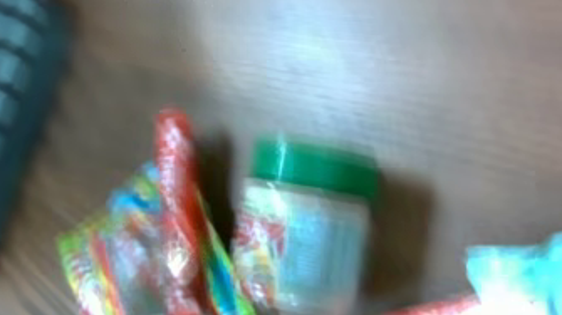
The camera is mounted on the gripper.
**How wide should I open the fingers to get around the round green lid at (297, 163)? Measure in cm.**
approx. 2.1 cm

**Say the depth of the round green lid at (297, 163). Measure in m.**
approx. 0.271 m

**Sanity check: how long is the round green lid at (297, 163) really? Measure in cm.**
approx. 6.6 cm

